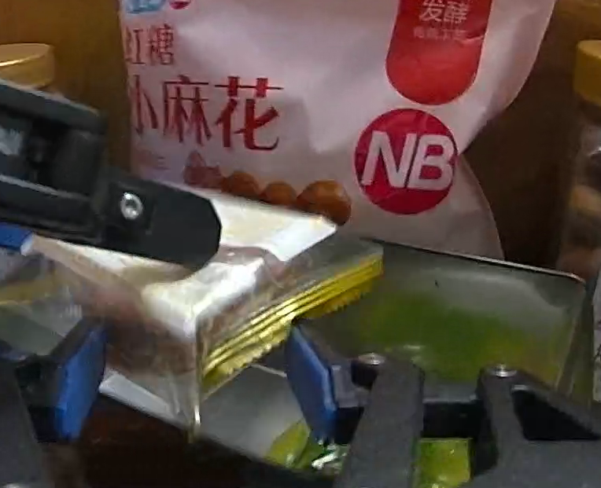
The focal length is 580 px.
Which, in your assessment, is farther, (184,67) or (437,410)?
(184,67)

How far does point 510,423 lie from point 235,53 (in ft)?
0.696

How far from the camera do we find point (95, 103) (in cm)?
34.3

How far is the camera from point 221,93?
25.3 cm

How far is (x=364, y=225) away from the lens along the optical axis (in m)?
0.243

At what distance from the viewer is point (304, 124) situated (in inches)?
9.61

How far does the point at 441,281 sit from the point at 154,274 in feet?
0.387

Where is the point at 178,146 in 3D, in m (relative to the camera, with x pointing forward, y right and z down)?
(0.274, -0.058, -0.047)

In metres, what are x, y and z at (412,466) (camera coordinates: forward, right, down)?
(0.069, 0.015, 0.028)

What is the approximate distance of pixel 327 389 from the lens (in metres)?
0.098

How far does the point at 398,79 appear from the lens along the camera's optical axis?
0.236 metres

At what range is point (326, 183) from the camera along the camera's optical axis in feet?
0.803

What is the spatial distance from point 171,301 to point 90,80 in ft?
0.845

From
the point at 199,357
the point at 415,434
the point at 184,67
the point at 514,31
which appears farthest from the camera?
the point at 184,67

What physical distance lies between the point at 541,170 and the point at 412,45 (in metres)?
0.107

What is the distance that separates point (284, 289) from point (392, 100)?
0.393 feet

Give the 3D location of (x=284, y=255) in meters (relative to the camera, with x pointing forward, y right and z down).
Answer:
(0.151, -0.004, 0.003)

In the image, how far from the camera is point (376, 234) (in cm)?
24.2

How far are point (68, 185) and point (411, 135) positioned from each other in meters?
0.169

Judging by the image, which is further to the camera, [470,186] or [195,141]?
[195,141]

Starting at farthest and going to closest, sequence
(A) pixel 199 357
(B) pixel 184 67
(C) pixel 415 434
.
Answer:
(B) pixel 184 67, (A) pixel 199 357, (C) pixel 415 434

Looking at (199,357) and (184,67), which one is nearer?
(199,357)

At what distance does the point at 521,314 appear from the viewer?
0.199 metres
